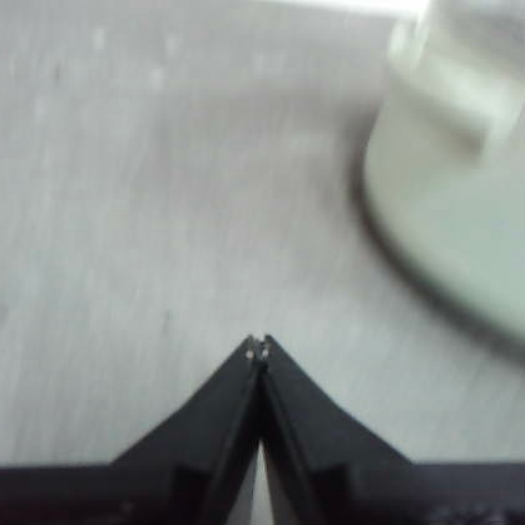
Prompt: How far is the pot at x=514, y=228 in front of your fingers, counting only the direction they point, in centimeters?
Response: 12.3 centimeters.

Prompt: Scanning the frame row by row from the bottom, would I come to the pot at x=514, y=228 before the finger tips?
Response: No.

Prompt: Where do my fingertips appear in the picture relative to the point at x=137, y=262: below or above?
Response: Below.

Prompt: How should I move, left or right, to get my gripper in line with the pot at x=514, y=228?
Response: Right.

